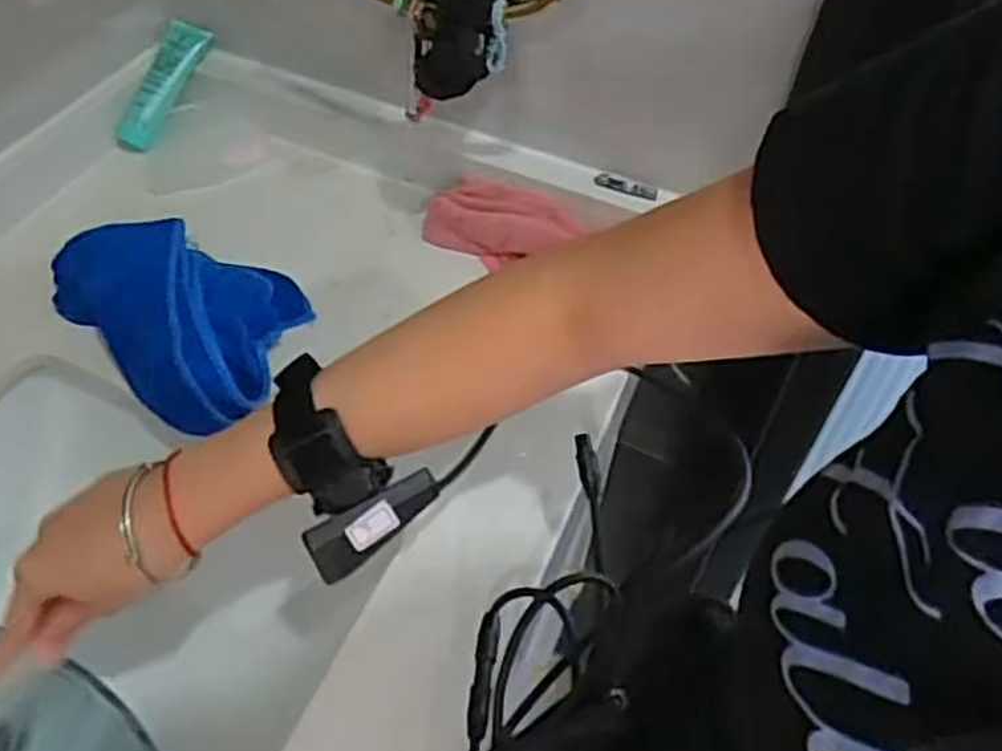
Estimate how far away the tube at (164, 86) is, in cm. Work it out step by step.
Endpoints: (196, 25), (132, 152)
Physical size ≈ 12.6 cm
Apparent size = sqrt((196 - 132)^2 + (152 - 25)^2) = 142 px
Focal length ≈ 870 px
Depth = focal length * physical size / apparent size = 870 * 12.6 / 142 = 77.2 cm
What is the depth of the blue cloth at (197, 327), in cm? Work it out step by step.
Endpoints: (52, 258), (272, 386)
Physical size ≈ 17.7 cm
Apparent size = sqrt((272 - 52)^2 + (386 - 258)^2) = 255 px
Depth = focal length * physical size / apparent size = 870 * 17.7 / 255 = 60.4 cm
